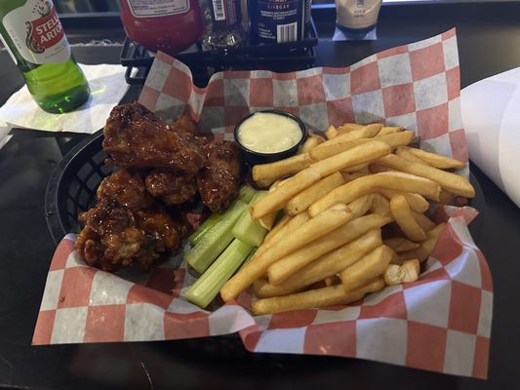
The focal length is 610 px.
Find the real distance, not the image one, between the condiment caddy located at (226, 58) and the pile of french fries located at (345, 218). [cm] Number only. 21.8
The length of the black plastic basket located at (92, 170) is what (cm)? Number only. 29.6
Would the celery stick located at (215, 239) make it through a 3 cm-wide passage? yep
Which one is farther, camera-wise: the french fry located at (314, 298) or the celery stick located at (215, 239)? celery stick
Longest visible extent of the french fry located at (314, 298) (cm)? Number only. 7.4
